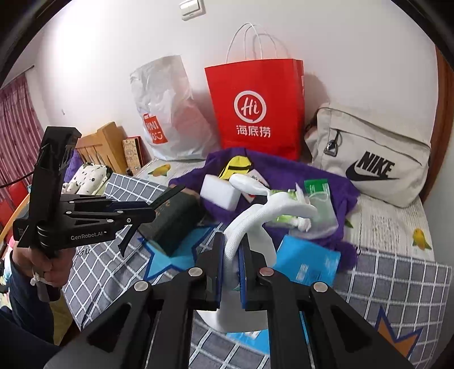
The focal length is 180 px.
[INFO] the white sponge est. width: 51mm.
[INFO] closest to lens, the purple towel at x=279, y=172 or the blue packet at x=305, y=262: The blue packet.
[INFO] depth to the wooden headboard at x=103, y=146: 867mm.
